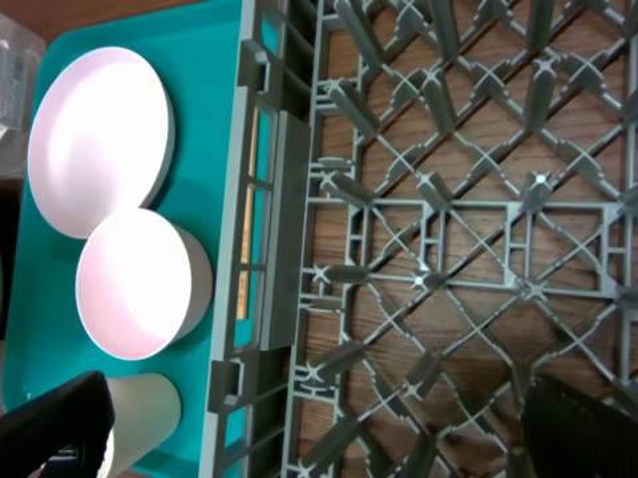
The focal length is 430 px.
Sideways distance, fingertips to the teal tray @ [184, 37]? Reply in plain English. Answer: The left/right displacement of the teal tray @ [184, 37] relative to the tool tip is 12.5 cm to the left.
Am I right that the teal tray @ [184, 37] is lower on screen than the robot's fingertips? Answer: No.
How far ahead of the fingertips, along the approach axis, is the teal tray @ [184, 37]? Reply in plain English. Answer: The approach depth from the fingertips to the teal tray @ [184, 37] is about 37.1 cm.
